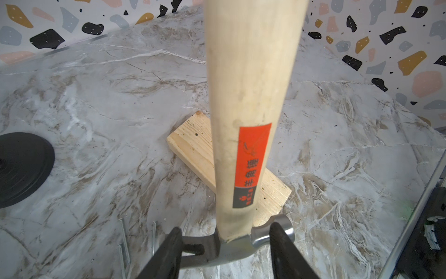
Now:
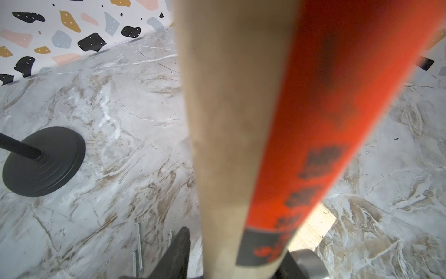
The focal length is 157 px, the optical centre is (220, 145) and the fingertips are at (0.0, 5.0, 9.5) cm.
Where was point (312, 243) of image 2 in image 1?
[274, 212]
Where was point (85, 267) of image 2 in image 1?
[69, 268]
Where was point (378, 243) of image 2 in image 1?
[323, 207]
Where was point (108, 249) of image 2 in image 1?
[92, 247]
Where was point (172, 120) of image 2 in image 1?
[146, 119]
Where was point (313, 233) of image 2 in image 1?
[274, 204]
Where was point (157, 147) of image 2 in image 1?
[133, 147]
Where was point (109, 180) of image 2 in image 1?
[85, 182]
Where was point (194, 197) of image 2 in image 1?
[174, 189]
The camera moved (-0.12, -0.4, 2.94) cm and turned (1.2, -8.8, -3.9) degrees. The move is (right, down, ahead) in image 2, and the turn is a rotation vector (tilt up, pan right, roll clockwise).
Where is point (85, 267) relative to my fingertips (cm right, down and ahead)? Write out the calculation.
In image 1: (69, 268)
Lens distortion: small
Without the rotation = (69, 268) rotated by (-1.2, 8.8, 3.9) degrees = (101, 249)
Shift in y = 249 - 267 = -18 px
Pixels from centre = 249 - 145 = 104 px
Depth = (focal length × move down - pixels from centre × move ahead) / shift = (157 × (-0.4) - 104 × 2.94) / (-18) = (-62.8 - 305.76) / (-18) = -368.56 / (-18) = 20.5 cm
Right of the camera ≈ -17.6 cm
Down from the camera ≈ 14.9 cm
From the fingertips = (right, down, depth) - fingertips = (-17.6, 14.9, 20.5) - (0.0, 5.0, 9.5) = (-17.6, 9.9, 11.0) cm
Between the fingers? no
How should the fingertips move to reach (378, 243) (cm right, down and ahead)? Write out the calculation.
In image 1: (323, 207)
Lens distortion: small
Without the rotation = (323, 207) rotated by (-1.2, 8.8, 3.9) degrees = (357, 228)
Shift in x = 357 - 378 = -21 px
Pixels from centre = 357 - 220 = 137 px
Depth = (focal length × move right - pixels from centre × move ahead) / shift = (157 × (-0.12) - 137 × 2.94) / (-21) = (-18.84 - 402.78) / (-21) = -421.62 / (-21) = 20.1 cm
Right of the camera ≈ 20.3 cm
Down from the camera ≈ 11.7 cm
From the fingertips = (right, down, depth) - fingertips = (20.3, 11.7, 20.1) - (0.0, 5.0, 9.5) = (20.3, 6.7, 10.6) cm
Between the fingers? no
